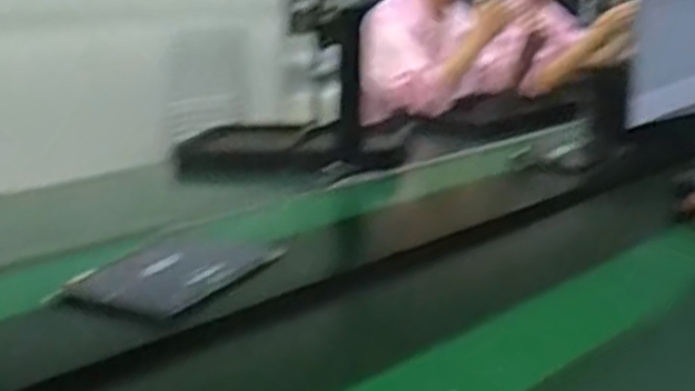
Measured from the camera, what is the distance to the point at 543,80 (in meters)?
2.386

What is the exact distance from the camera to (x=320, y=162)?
60.43 inches

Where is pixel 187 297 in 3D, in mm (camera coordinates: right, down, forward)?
(-191, 122, 1046)

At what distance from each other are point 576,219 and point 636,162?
1.274ft

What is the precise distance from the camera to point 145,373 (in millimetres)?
874

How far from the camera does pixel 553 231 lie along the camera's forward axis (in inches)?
53.35

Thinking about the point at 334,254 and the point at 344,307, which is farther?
the point at 334,254

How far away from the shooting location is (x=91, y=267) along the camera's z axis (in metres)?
1.102

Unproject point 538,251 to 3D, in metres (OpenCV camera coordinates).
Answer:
(0.290, 0.085, 1.296)

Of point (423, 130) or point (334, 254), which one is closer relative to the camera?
point (334, 254)

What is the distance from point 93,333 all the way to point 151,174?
72.9 cm

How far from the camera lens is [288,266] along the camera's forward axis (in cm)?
116.6

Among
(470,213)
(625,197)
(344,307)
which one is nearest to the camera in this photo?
(344,307)

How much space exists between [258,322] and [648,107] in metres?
0.881

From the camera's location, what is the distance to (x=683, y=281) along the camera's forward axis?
108.0 cm

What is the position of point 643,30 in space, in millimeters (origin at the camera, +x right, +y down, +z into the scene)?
(531, -297, 1526)

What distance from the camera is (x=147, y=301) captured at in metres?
1.022

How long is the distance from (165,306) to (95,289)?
0.292 feet

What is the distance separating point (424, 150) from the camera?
176.8 cm

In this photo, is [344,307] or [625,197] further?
[625,197]

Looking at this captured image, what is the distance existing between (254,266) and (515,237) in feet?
1.434

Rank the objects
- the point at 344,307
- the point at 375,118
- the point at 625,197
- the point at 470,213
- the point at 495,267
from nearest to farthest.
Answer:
1. the point at 344,307
2. the point at 495,267
3. the point at 625,197
4. the point at 470,213
5. the point at 375,118

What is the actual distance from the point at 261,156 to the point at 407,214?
0.385 m
